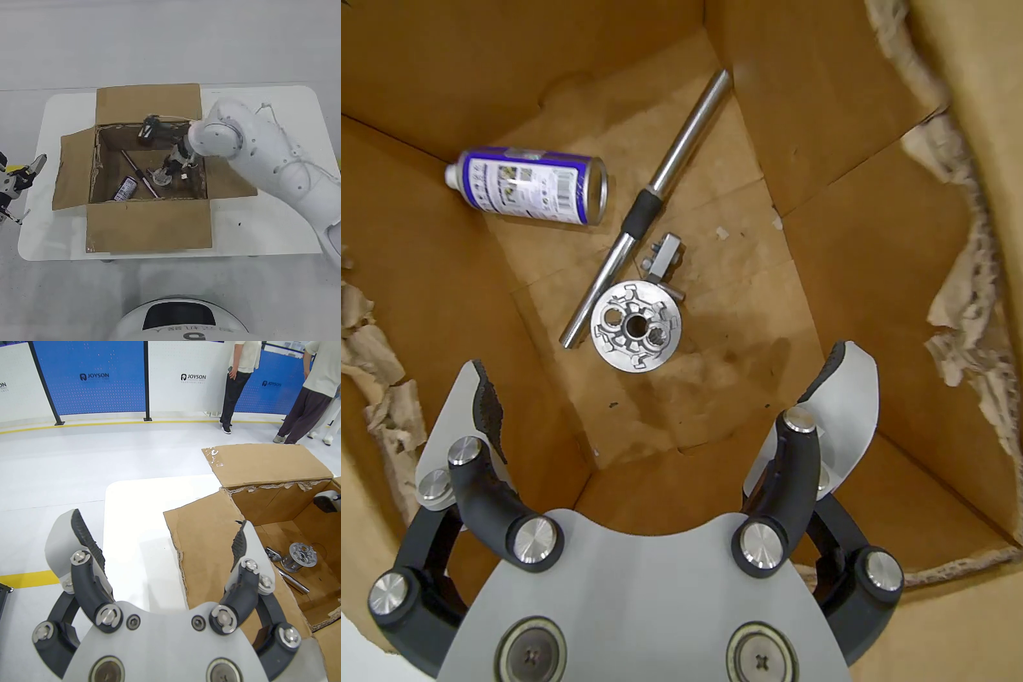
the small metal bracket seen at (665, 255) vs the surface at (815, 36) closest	surface at (815, 36)
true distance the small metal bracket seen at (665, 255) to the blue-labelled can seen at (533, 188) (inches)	3.9
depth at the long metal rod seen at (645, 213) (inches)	8.8
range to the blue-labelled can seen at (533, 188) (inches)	7.7
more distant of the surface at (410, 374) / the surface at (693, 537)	surface at (410, 374)
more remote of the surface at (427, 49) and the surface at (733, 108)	surface at (733, 108)
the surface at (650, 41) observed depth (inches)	7.7
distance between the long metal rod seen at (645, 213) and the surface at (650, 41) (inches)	4.6
